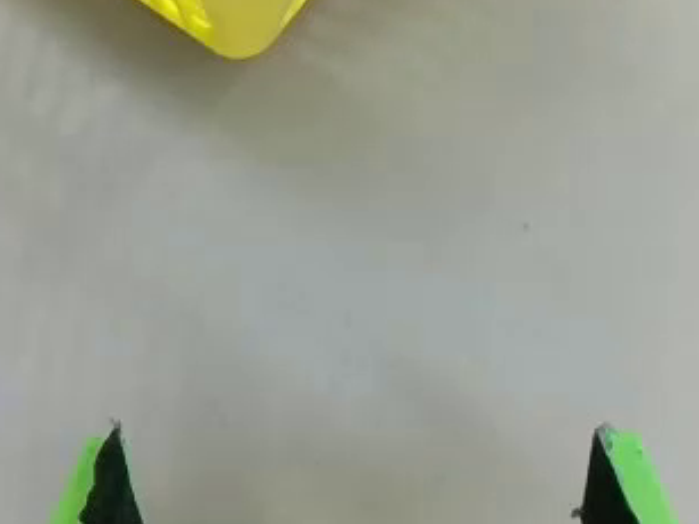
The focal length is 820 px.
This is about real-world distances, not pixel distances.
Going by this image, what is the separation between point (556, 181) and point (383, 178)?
59mm

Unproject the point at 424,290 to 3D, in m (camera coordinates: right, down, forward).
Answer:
(0.024, 0.009, 0.260)

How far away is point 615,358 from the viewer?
0.873ft

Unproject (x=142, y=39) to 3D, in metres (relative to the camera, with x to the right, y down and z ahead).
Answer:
(-0.068, -0.072, 0.257)

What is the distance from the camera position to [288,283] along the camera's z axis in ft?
0.836

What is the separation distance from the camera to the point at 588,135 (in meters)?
0.273

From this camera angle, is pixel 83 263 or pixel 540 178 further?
pixel 540 178

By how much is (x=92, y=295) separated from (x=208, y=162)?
0.180ft

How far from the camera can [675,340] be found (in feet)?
0.884

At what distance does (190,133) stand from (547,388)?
0.462 ft

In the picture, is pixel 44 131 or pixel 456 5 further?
pixel 456 5

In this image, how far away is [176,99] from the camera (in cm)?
25.6

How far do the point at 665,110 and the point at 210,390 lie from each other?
0.602 ft

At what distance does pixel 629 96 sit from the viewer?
0.277m

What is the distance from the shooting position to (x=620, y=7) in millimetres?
281

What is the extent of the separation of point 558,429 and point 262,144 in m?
0.132

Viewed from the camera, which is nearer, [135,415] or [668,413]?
[135,415]

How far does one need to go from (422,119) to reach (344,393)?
0.091 m

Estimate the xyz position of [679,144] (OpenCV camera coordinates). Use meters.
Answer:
(0.118, -0.040, 0.278)

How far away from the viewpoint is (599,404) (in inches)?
10.37

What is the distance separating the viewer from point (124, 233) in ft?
0.819
